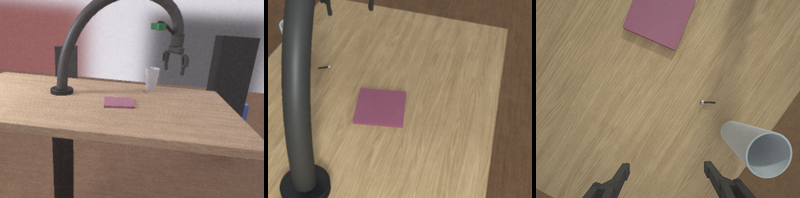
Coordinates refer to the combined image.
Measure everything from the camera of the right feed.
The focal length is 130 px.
Prompt: To aim straight at the tile, how far up or down in the gripper frame should the gripper travel, in cm? Format: JSON Count up as positive.
Response: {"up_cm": 23.3}

Prompt: I need the offset from my fingertips to the bolt along my own left/right, up/down and forward/back axes. Give it in cm. Format: JSON Use signs: + is right and up and forward.
Response: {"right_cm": 7.6, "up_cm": 7.5, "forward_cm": 10.0}

Prompt: So is the cup left of the fingers, or right of them? Format: JSON
Response: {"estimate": "right"}

Prompt: How much approach distance remains between the fingertips and the tile, in cm? Format: JSON
Response: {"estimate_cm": 9.6}

Prompt: How deep is the cup relative to the fingertips, in the gripper's pointing direction, in cm? Format: JSON
Response: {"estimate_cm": 5.1}

Prompt: Is the tile sitting left or right of the fingertips? Format: JSON
Response: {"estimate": "left"}

